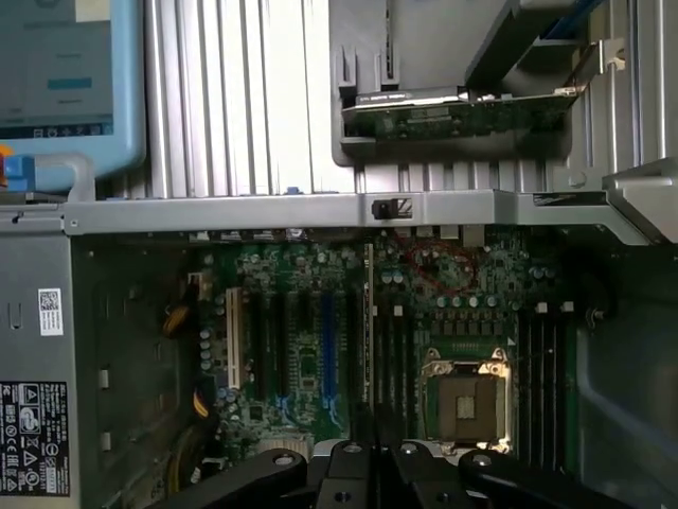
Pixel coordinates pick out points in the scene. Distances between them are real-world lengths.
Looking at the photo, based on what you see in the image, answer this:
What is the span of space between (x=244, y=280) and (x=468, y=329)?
0.638 ft

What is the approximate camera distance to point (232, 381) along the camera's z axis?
13.81 inches

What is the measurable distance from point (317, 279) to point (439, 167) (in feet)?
0.475

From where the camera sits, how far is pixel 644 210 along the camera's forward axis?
0.647ft

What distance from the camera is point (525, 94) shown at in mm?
356

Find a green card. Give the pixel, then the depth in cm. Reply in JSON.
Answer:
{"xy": [456, 118], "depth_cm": 30.2}

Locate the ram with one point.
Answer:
[368, 339]

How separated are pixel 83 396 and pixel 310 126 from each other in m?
0.269

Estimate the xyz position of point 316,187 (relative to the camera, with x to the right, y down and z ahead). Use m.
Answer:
(-0.020, -0.064, 0.372)

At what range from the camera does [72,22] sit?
359 mm

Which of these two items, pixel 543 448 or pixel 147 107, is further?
pixel 147 107

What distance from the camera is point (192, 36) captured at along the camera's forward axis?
1.255 feet

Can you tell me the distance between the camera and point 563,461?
1.126 feet

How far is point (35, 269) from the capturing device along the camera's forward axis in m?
0.221

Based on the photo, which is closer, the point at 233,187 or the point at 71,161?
the point at 71,161

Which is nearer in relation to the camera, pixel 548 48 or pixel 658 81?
pixel 548 48

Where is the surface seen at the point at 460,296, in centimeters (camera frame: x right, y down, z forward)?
(10.2, 3.1, 35.0)

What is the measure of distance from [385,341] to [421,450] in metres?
0.250

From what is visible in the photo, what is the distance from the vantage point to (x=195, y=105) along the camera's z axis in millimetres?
382
